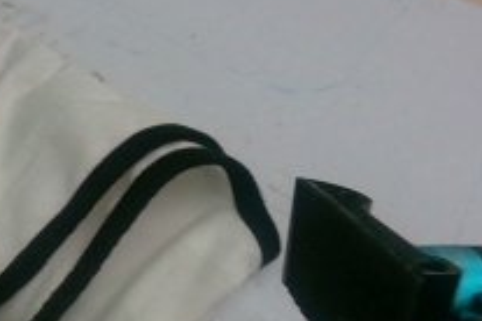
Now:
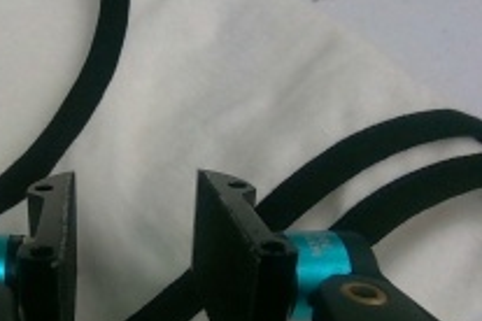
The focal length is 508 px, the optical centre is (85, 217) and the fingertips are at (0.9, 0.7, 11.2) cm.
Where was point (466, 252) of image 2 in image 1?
[214, 241]
